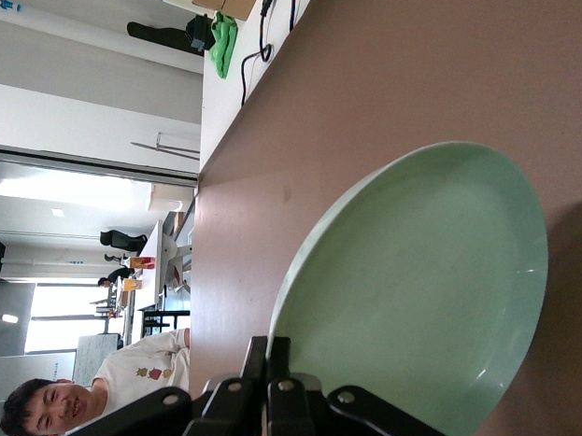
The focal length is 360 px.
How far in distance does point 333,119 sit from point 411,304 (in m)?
0.323

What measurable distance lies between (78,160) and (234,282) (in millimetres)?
682

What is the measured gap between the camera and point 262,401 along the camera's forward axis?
0.417 feet

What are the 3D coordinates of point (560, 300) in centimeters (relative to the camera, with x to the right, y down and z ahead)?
(15.6, 4.8, 20.8)

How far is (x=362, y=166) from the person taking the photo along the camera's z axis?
394 millimetres

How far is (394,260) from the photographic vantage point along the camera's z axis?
17.4cm

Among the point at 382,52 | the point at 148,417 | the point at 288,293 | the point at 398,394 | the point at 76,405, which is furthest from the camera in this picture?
the point at 76,405

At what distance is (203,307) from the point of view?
3.211ft

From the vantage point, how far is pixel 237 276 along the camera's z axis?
2.423 ft

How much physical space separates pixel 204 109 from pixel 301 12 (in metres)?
0.720

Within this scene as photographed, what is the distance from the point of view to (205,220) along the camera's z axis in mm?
1049

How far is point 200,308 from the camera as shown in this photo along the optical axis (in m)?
1.012

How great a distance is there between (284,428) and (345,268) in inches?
3.37

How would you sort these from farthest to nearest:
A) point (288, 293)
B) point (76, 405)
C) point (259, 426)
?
point (76, 405), point (288, 293), point (259, 426)

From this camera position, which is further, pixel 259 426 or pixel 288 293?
pixel 288 293

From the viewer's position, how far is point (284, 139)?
59.1 centimetres

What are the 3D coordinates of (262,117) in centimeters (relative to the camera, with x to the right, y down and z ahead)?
(-5.6, -19.5, 70.0)

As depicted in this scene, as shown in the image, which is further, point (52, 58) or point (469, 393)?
point (52, 58)

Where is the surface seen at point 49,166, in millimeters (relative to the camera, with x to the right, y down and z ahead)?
(-711, -151, 1058)

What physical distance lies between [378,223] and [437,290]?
0.055 m

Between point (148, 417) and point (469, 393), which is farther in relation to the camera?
point (469, 393)

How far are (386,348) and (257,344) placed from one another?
71mm

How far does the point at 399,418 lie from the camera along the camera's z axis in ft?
0.322
